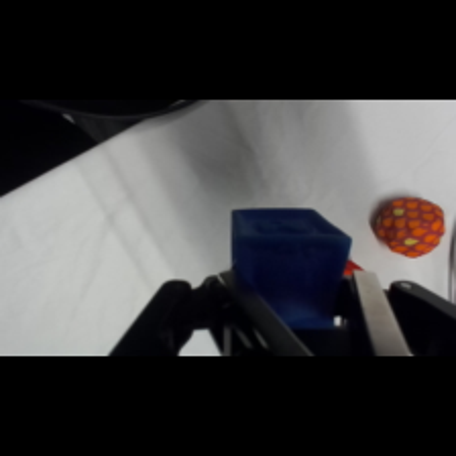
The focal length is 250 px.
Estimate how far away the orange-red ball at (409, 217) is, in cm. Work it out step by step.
Real size ≈ 6.7 cm
Opposite edges: (397, 251), (417, 197)
Size in pixels = √((417 - 397)² + (251 - 197)²) = 58 px
Distance = focal length · real size / size in pixels = 250 · 6.7 / 58 = 28.9 cm
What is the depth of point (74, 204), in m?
0.320
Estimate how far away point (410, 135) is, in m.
0.302
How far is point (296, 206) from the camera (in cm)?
32.1
